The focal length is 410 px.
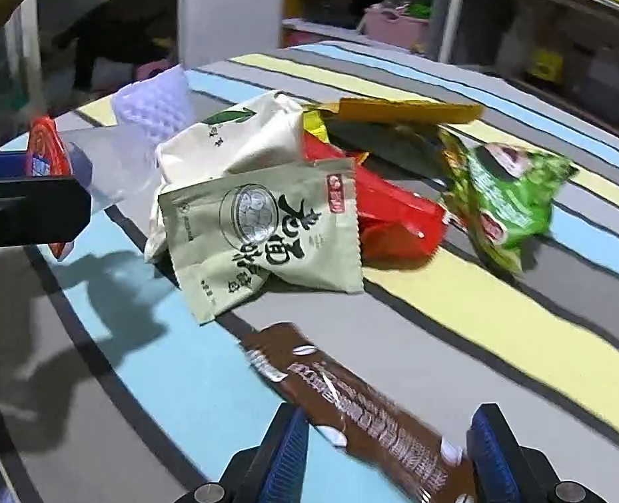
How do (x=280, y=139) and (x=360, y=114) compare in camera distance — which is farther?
(x=360, y=114)

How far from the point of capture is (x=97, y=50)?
1.78m

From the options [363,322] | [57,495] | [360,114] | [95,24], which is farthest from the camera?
[95,24]

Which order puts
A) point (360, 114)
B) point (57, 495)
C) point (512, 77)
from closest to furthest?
point (57, 495)
point (360, 114)
point (512, 77)

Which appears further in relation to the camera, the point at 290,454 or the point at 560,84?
the point at 560,84

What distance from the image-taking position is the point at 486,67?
1132 millimetres

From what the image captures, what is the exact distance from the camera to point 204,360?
0.14 meters

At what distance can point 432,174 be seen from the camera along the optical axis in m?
0.25

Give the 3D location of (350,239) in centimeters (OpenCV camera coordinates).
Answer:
(1.7, -0.5, 17.0)

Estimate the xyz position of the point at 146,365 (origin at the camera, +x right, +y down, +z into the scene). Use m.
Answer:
(-0.061, 0.039, 0.138)

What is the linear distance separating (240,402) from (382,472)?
51 millimetres

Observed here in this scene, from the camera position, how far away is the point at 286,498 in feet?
0.28

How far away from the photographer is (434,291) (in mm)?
169

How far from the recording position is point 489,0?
0.99 meters

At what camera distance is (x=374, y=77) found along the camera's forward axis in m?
0.43

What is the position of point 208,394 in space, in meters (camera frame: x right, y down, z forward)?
(-0.035, 0.046, 0.129)

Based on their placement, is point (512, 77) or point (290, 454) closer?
point (290, 454)

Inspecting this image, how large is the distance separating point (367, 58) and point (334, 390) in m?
0.49

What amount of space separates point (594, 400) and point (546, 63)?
1.24 m

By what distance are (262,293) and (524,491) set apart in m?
0.12

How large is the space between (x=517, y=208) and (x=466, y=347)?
72mm

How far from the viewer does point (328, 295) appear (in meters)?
0.17

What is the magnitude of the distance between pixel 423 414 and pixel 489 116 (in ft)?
1.10
